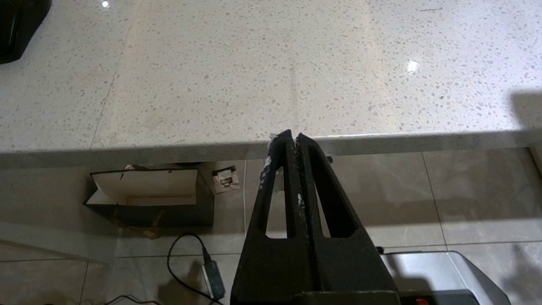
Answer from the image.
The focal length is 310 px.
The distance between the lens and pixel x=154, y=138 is 286 mm.
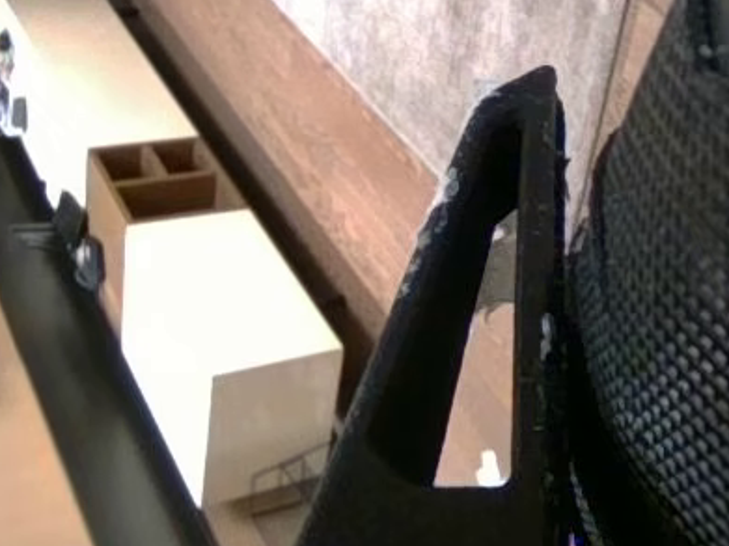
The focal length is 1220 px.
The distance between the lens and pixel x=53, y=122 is 3715 mm.
